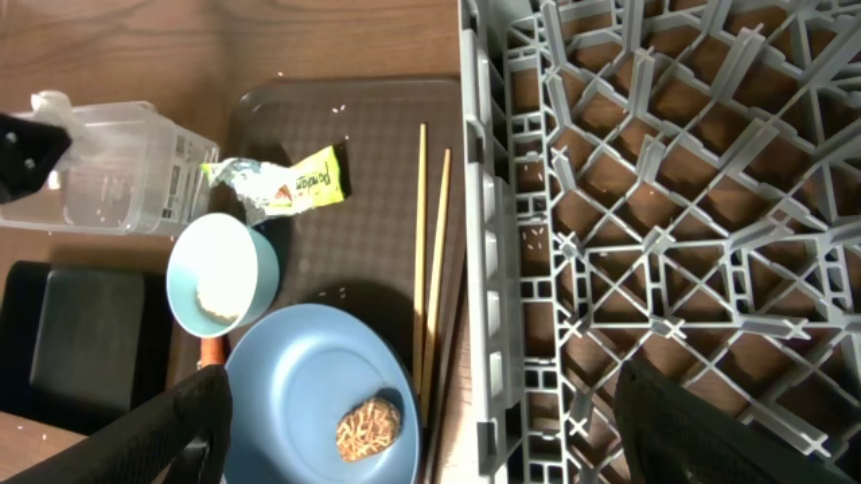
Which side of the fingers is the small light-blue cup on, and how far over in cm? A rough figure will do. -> Left 22 centimetres
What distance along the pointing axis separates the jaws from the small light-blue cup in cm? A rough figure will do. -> About 33 centimetres
